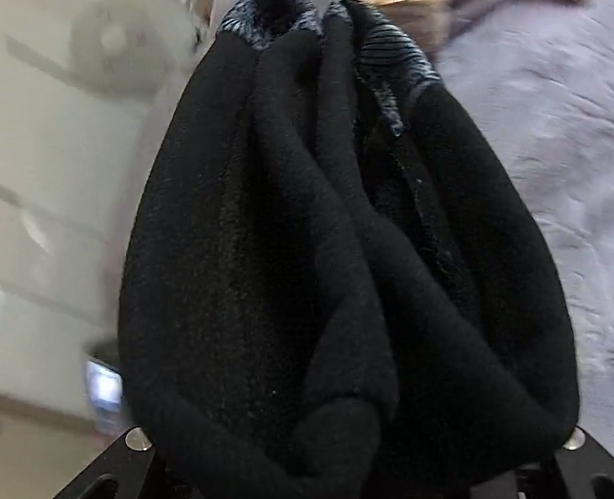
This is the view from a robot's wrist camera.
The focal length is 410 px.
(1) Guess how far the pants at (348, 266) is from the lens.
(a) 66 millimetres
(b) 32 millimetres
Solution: a
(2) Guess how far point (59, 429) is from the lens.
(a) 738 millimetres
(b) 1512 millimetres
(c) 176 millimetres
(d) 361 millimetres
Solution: b
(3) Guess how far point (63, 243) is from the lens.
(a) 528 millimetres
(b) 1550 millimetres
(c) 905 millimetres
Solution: b
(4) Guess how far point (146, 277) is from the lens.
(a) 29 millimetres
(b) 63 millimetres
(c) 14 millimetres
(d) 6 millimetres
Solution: b
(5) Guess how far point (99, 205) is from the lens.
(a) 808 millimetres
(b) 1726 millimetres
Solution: b
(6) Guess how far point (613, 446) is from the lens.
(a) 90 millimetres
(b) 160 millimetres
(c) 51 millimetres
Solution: b
